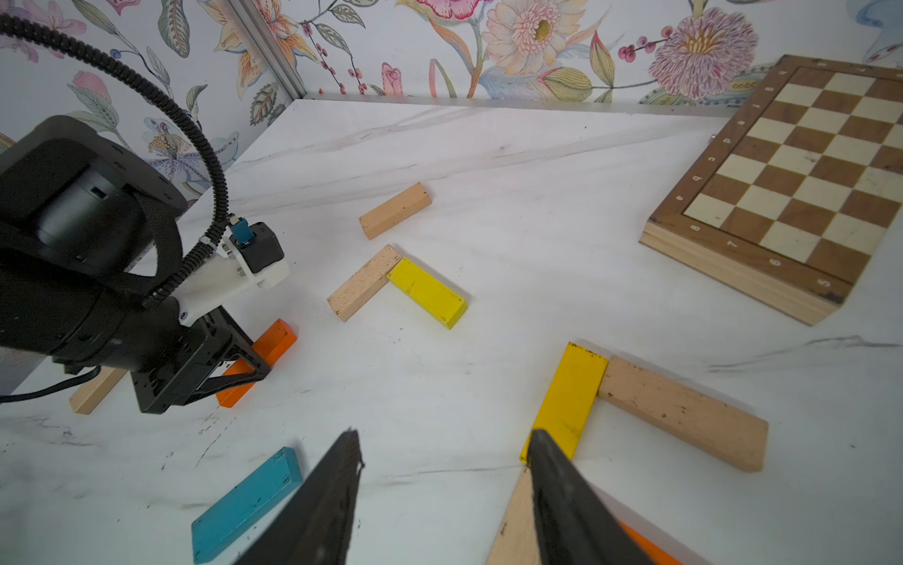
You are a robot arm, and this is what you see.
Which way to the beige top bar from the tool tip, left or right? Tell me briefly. Right!
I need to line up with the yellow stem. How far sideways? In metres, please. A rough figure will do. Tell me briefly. Roughly 0.09 m right for the yellow stem.
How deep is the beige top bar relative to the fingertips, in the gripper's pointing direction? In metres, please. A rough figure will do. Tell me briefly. About 0.08 m.
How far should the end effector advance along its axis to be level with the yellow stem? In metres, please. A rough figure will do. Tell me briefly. The yellow stem: 0.11 m.
